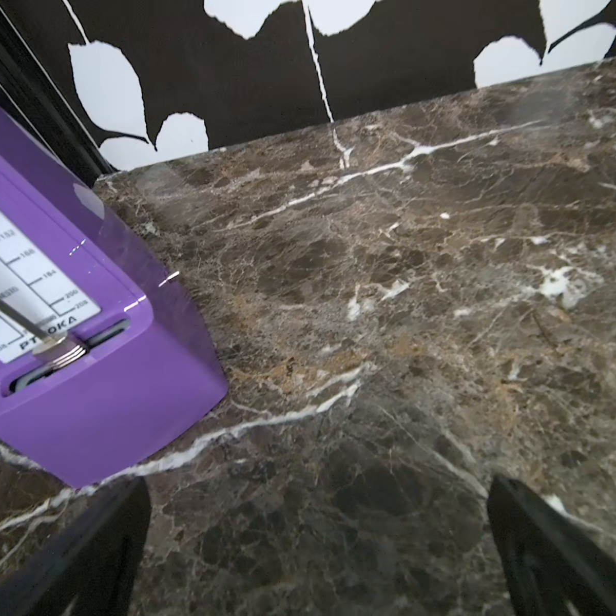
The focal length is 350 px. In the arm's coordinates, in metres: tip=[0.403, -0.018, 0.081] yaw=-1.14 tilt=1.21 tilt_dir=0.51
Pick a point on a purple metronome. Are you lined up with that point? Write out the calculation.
Purple metronome: at (93, 406)
Spot straight below the gripper: (352, 540)
Offset right in the picture ≈ -0.115 m
Offset up in the picture ≈ 0.047 m
Picture right, in the arm's axes = (cos(yaw), sin(yaw)) = (cos(-1.14), sin(-1.14)) = (0.418, -0.909)
Picture up, in the arm's axes = (-sin(yaw), cos(yaw)) = (0.909, 0.418)
Move = offset right × picture right + offset up × picture up = -0.115 × (0.418, -0.909) + 0.047 × (0.909, 0.418) = (-0.005, 0.124) m
New position = tip + move = (0.403, -0.018) + (-0.005, 0.124) = (0.398, 0.106) m
Distance to move = √((-0.005)² + 0.124²) = 0.124 m
Lined up (within 0.02 m)? 0.124 ≥ 0.02, so no
